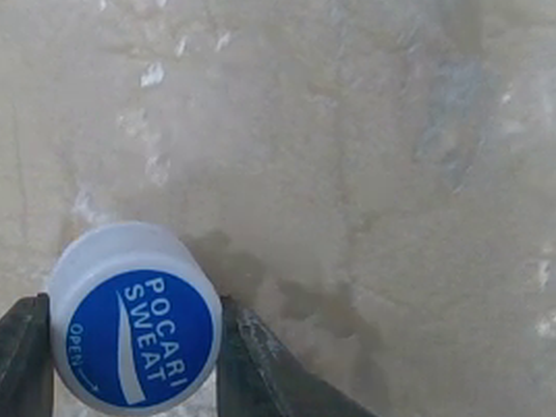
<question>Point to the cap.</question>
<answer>x=131, y=343</answer>
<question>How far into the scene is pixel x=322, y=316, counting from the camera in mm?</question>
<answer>169 mm</answer>
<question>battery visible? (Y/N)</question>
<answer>N</answer>
